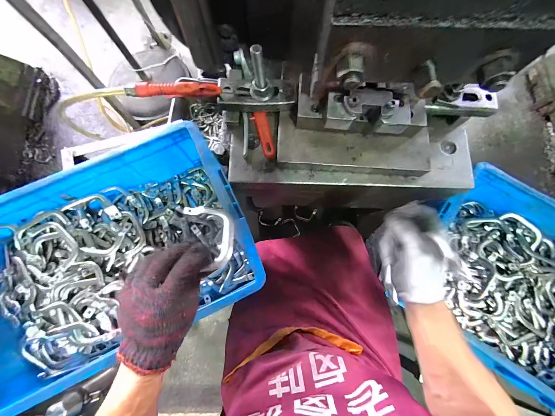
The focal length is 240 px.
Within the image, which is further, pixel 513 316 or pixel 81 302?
pixel 513 316

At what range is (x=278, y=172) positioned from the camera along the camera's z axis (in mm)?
443

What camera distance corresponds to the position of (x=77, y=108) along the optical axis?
143.3 centimetres

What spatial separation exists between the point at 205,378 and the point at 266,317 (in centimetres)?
76.1

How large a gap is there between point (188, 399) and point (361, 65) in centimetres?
136.2

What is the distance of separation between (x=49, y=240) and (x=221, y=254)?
403mm

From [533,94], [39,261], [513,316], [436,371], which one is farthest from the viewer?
[533,94]

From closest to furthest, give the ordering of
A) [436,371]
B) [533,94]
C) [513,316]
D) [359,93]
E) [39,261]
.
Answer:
[436,371]
[359,93]
[39,261]
[513,316]
[533,94]

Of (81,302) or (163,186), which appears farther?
(163,186)

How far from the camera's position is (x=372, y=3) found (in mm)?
185

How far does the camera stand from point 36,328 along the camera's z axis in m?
0.45

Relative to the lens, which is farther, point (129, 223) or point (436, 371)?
point (129, 223)

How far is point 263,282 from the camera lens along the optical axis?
0.41 metres

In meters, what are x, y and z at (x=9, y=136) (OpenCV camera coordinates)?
(-1.349, -0.359, 1.215)

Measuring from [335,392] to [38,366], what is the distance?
0.54 meters

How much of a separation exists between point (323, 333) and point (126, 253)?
1.406ft

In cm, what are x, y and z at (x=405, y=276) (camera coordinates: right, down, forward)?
(16.2, 8.6, 30.5)

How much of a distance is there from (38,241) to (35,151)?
1255 mm

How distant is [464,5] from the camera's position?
0.18 metres

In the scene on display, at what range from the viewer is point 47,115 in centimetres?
135.0

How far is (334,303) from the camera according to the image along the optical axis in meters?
0.51

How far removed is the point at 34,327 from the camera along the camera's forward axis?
17.45 inches

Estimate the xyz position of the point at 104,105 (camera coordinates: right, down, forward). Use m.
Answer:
(-0.734, -0.435, 1.027)
